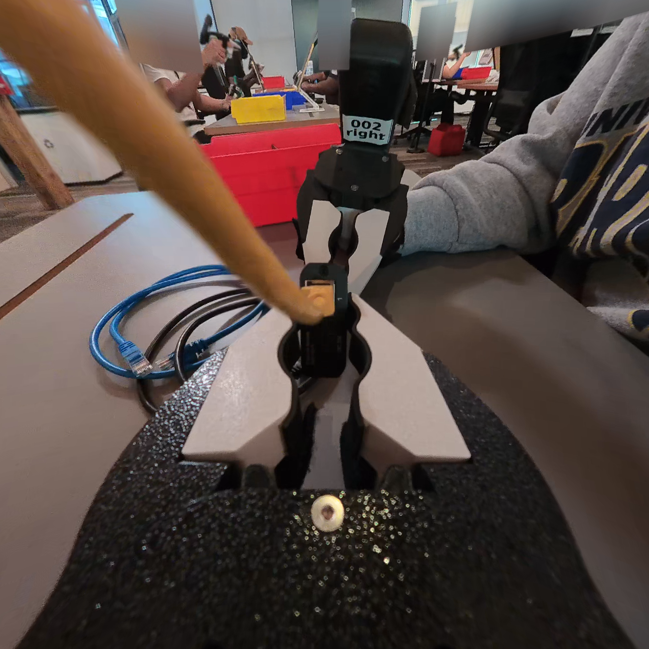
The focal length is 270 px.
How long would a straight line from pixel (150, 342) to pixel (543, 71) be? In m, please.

2.771 m

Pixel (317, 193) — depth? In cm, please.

22.7 cm

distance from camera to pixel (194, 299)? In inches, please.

11.6 in

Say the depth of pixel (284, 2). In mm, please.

4687 mm

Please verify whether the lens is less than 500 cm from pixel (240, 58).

yes

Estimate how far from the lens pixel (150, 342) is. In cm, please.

24.8 cm

